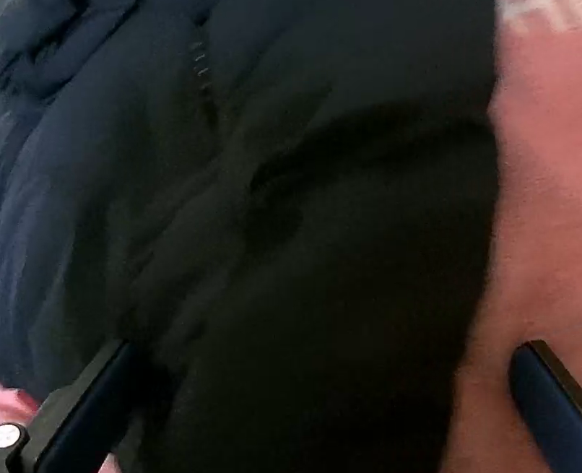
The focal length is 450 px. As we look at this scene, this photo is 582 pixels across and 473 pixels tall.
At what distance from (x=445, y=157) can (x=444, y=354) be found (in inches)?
1.88

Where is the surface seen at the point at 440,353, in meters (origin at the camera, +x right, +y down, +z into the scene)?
(0.034, 0.027, 0.096)

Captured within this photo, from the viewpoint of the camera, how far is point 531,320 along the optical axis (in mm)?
96

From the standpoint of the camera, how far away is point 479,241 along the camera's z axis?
0.331ft

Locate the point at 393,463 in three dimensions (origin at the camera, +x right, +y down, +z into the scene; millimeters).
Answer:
(22, 52, 91)

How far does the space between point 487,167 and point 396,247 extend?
0.032 meters

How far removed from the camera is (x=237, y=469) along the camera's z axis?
91 mm

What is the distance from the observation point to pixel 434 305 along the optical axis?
97mm

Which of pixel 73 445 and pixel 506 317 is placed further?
pixel 506 317

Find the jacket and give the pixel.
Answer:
[258,84]

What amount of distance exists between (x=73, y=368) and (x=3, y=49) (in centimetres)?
21.3

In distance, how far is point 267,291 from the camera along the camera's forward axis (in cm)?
10.0

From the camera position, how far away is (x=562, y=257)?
3.78 inches

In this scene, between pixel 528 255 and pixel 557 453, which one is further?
pixel 528 255

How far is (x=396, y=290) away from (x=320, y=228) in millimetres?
22

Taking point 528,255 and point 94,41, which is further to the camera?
point 94,41

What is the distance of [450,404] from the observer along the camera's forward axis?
3.77 inches

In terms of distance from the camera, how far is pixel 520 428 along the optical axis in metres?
0.088
